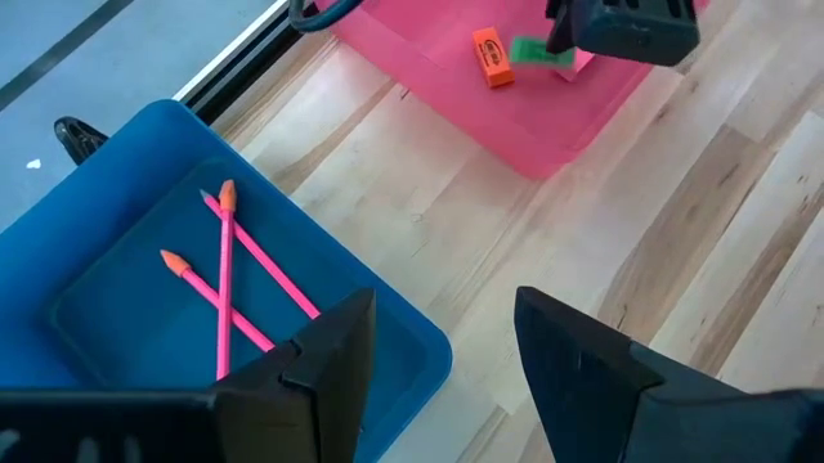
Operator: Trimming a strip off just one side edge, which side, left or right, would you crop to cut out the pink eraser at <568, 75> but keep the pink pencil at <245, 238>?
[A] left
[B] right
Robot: [B] right
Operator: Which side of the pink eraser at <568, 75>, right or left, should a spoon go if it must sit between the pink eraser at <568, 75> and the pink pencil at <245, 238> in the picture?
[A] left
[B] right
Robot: [A] left
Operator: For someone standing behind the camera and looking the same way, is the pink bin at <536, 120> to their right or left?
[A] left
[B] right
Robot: [B] right
